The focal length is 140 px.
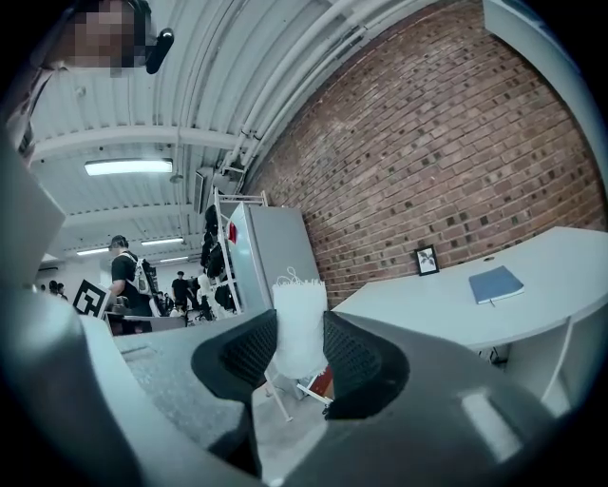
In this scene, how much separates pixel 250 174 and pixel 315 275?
1.97 meters

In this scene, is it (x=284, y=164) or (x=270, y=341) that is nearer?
(x=270, y=341)

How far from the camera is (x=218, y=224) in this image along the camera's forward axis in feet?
4.30

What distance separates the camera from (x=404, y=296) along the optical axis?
1.717ft

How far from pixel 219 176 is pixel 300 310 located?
7.995 ft

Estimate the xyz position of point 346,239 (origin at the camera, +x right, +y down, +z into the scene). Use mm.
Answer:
(351, -30, 1053)

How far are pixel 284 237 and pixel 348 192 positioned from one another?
580 millimetres

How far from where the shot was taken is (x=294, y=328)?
0.332 ft

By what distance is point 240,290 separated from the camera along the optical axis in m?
1.16

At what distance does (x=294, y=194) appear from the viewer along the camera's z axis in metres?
1.44

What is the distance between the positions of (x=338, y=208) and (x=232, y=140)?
5.591 ft

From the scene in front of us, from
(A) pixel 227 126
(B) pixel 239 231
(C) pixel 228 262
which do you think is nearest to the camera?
(B) pixel 239 231

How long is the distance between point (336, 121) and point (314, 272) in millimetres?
1273

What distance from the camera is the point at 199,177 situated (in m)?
1.86

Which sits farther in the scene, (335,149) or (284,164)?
(284,164)

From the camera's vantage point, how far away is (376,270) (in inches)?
35.35

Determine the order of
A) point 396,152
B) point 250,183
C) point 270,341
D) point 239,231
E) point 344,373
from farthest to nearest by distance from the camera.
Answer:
point 250,183, point 239,231, point 396,152, point 270,341, point 344,373

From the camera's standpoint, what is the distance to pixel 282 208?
116.3 centimetres

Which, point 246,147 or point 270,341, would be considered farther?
point 246,147

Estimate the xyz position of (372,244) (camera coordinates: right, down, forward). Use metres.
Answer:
(0.491, 0.011, 0.903)

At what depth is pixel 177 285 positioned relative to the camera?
379.6 cm

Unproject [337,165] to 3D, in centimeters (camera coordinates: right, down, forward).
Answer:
(29.5, -59.9, 101.7)

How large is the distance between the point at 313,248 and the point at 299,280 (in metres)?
0.37
